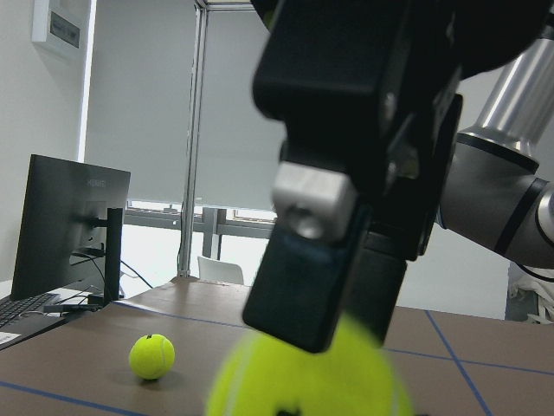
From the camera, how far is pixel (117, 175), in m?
about 1.24 m
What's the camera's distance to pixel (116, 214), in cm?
about 110 cm
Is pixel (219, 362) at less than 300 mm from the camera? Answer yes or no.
no
